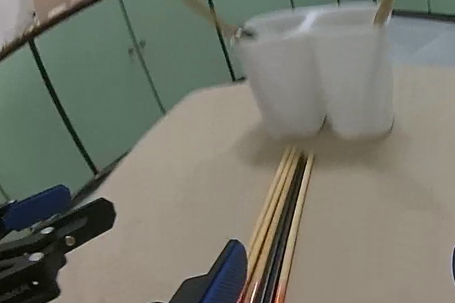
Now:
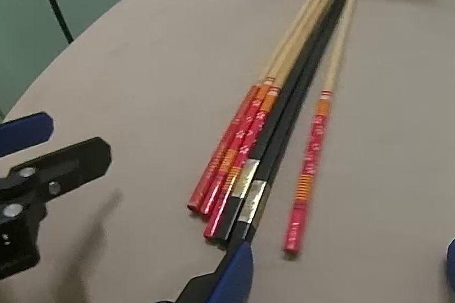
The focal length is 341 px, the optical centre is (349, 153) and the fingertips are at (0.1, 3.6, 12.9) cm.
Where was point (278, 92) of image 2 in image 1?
[257, 288]
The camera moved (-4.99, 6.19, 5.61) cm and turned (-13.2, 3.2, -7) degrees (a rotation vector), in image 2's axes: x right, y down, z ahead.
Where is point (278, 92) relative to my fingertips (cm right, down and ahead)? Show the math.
In image 1: (257, 288)
Lens distortion: too large to triangulate
Depth: about 16.6 cm
Right of the camera = (x - centre x) * depth / focal length = (278 - 349) * 16.6 / 341 = -3.5 cm
Down from the camera = (y - centre y) * depth / focal length = (92 - 153) * 16.6 / 341 = -3.0 cm
Offset = (right, down, depth) - fingertips = (-3.5, -3.0, 16.6) - (0.1, 3.6, 12.9) = (-3.6, -6.6, 3.7) cm
Is that point where the fingertips would close? no
